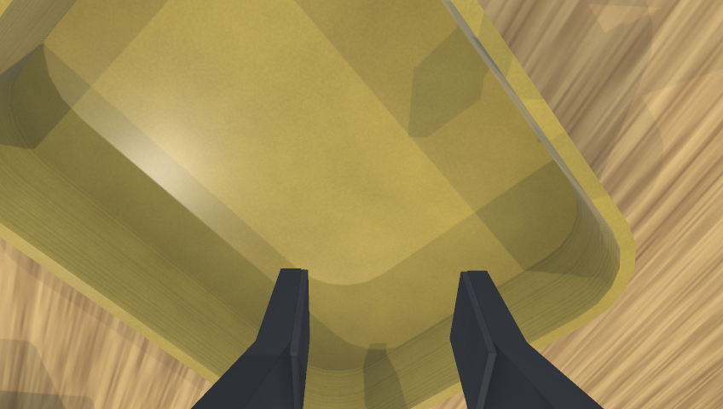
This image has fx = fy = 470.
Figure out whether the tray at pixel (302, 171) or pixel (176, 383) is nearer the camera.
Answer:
tray at pixel (302, 171)
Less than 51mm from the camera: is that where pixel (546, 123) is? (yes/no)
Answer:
no
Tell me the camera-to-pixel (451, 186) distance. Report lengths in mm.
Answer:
171
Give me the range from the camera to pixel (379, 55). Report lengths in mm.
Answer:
149
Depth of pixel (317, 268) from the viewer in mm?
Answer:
189
